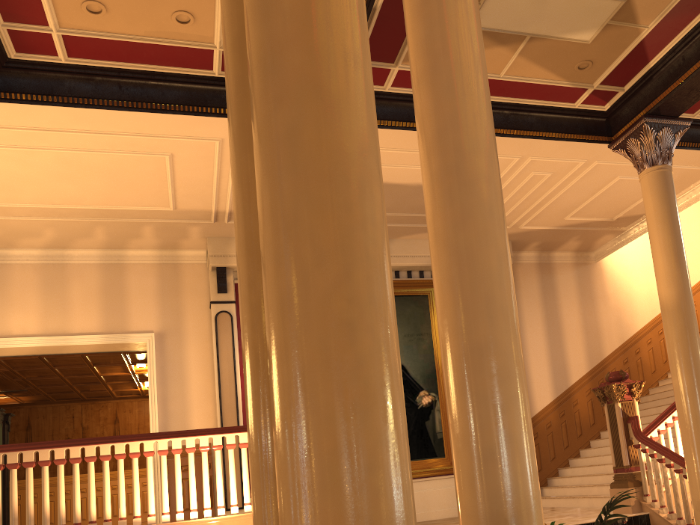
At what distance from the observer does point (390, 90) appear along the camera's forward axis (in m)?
7.06

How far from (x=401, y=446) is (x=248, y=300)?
3.64 ft

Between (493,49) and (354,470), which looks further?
(493,49)

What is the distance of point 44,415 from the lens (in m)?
14.7

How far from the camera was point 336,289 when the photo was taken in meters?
1.63

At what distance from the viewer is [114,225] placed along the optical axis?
9.97 meters

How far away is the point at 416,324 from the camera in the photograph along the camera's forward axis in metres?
11.3

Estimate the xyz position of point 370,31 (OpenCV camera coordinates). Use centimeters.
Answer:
(17, -200, 623)

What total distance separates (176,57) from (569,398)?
351 inches

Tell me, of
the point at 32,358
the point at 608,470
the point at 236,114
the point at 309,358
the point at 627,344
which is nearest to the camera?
the point at 309,358

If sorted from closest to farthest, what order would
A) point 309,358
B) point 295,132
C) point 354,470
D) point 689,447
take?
point 354,470 < point 309,358 < point 295,132 < point 689,447

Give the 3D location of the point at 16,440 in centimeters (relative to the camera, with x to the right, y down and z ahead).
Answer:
(-717, 387, 1442)

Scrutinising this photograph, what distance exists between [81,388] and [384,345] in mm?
13249

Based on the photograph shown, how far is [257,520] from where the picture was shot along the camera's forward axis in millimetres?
2268

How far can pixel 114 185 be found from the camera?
8.84 m

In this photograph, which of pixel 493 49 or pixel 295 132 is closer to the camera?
pixel 295 132

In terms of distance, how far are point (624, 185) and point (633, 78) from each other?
319 cm

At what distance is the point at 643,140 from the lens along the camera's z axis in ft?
24.2

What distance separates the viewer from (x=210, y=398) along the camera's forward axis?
1038 cm

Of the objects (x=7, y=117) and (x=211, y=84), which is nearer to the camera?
(x=211, y=84)

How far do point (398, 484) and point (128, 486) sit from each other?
14.6 meters

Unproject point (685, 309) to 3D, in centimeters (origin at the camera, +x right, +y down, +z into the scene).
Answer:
(362, 48, 675)

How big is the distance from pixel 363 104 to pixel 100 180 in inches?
297
